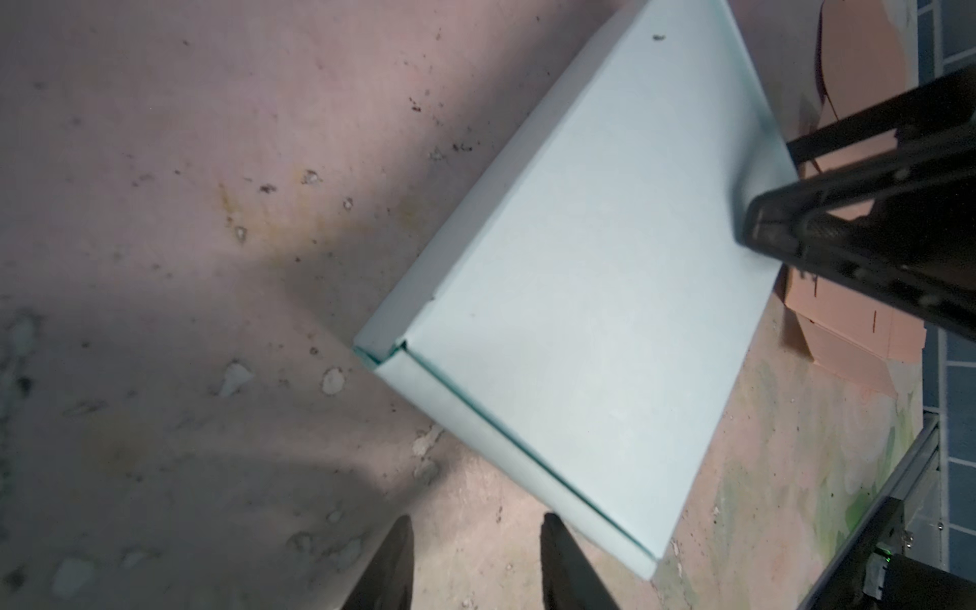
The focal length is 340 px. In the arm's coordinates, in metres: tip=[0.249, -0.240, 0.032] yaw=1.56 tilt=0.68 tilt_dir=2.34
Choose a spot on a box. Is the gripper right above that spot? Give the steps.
Box: at (580, 316)
Going straight down, the gripper lands at: (436, 496)
Error right in the image ≈ 0.023 m
Error up in the image ≈ 0.055 m
Image right, in the arm's axes = (cos(yaw), sin(yaw)) = (cos(1.56), sin(1.56)) = (0.011, 1.000)
Image up, in the arm's axes = (-sin(yaw), cos(yaw)) = (-1.000, 0.011)
Move = error right × image right + error up × image up = 0.023 × (0.011, 1.000) + 0.055 × (-1.000, 0.011) = (-0.055, 0.024) m
Goal = tip + move = (0.249, -0.240) + (-0.055, 0.024) = (0.194, -0.216) m
Distance to move = √((-0.055)² + 0.024²) = 0.060 m
Lined up (within 0.02 m)? 0.060 ≥ 0.02, so no
